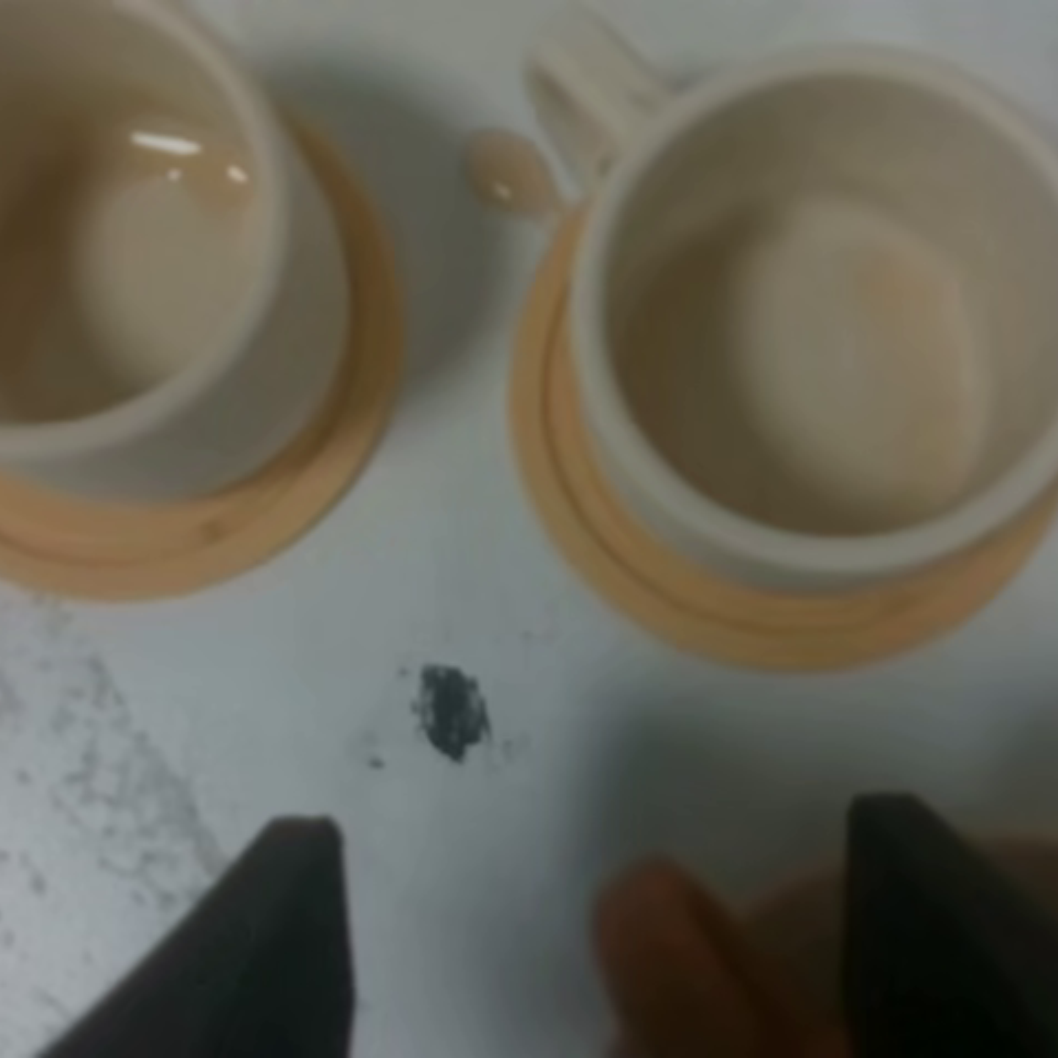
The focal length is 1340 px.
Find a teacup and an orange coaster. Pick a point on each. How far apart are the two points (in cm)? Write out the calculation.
Teacup: pixel (847, 318), depth: about 17.0 cm
Orange coaster: pixel (47, 541), depth: about 17.6 cm
Offset across the image: about 10.7 cm
Depth offset = 17.6 - 17.0 = 0.6 cm
Total distance = sqrt(offset across the image^2 + depth offset^2) = sqrt(10.7^2 + 0.6^2) = 10.7 cm
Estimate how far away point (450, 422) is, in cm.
17.7
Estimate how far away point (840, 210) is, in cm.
16.8
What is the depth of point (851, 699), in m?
0.170
